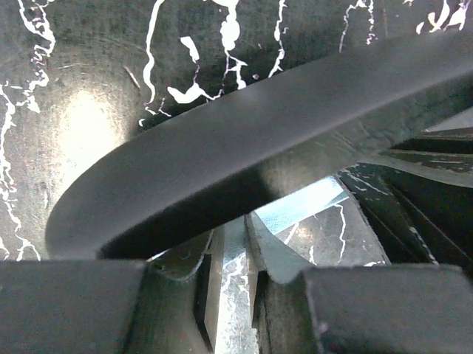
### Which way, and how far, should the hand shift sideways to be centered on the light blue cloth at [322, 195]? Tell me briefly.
Estimate: 5.2 centimeters right.

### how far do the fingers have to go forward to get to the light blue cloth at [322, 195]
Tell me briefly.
Roughly 2.1 centimeters.

